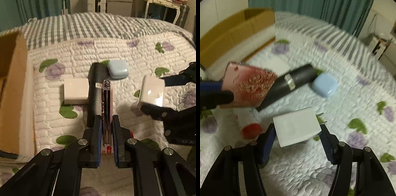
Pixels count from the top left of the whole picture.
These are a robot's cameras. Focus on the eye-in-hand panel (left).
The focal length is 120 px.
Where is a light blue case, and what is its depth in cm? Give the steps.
Location: (117, 70)
Edges: (108, 70), (128, 68)
Size in the image = √((128 − 108)² + (70 − 68)²) = 20 px
True size ≈ 4.7 cm
Depth = focal length × true size ÷ size in the image = 120 × 4.7 ÷ 20 = 28.2 cm
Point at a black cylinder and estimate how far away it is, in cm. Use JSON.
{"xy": [95, 91], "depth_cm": 22.5}
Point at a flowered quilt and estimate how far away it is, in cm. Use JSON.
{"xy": [149, 48], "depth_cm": 31.9}
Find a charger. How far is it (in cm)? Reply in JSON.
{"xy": [151, 93], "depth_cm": 15.9}
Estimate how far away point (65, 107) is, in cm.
21.7
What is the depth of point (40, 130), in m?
0.186
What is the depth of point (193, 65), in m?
0.160
